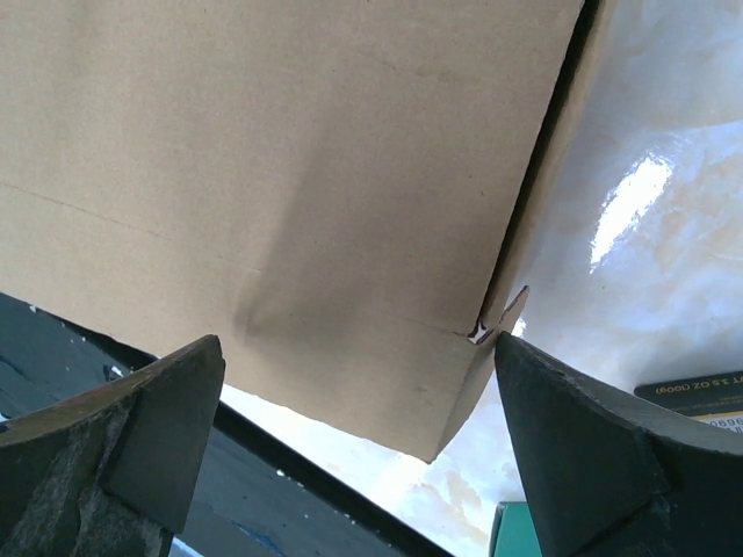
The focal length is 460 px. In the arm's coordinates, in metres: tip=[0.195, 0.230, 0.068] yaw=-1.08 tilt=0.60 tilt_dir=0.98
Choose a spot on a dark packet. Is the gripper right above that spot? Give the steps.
Dark packet: pixel (697, 392)
Spot straight below the gripper: (360, 343)
Offset right in the image ≈ 0.118 m
Offset up in the image ≈ -0.027 m
Image right, in the arm's axes = (cos(yaw), sin(yaw)) = (cos(-1.08), sin(-1.08)) = (0.471, -0.882)
Image up, in the arm's axes = (-sin(yaw), cos(yaw)) = (0.882, 0.471)
Move = offset right × image right + offset up × image up = 0.118 × (0.471, -0.882) + (-0.027) × (0.882, 0.471) = (0.032, -0.117) m
Target = tip + move = (0.195, 0.230) + (0.032, -0.117) = (0.227, 0.113) m
Distance to move = √(0.032² + (-0.117)²) = 0.121 m
Lined up (within 0.02 m)? 0.121 ≥ 0.02, so no
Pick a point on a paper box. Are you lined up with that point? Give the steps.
Paper box: pixel (290, 173)
Spot straight below the gripper: (360, 343)
Offset right in the image ≈ -0.011 m
Offset up in the image ≈ 0.057 m
Image right, in the arm's axes = (cos(yaw), sin(yaw)) = (cos(-1.08), sin(-1.08)) = (0.471, -0.882)
Image up, in the arm's axes = (-sin(yaw), cos(yaw)) = (0.882, 0.471)
Move = offset right × image right + offset up × image up = -0.011 × (0.471, -0.882) + 0.057 × (0.882, 0.471) = (0.045, 0.037) m
Target = tip + move = (0.195, 0.230) + (0.045, 0.037) = (0.240, 0.267) m
Distance to move = √(0.045² + 0.037²) = 0.058 m
Lined up (within 0.02 m)? 0.058 ≥ 0.02, so no
